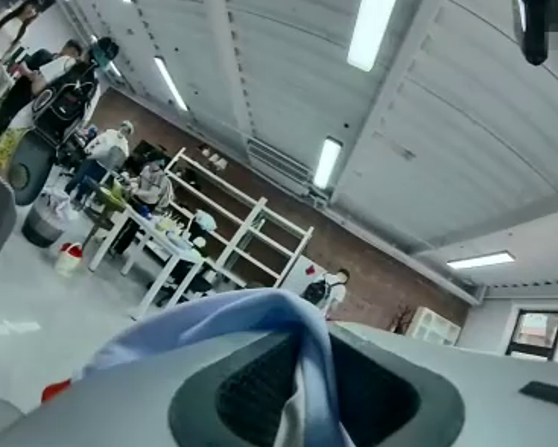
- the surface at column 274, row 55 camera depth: 227 centimetres
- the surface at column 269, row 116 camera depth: 347 centimetres
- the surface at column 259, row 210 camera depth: 416 centimetres
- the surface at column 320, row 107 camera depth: 261 centimetres
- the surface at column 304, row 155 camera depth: 391 centimetres
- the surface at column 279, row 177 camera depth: 466 centimetres
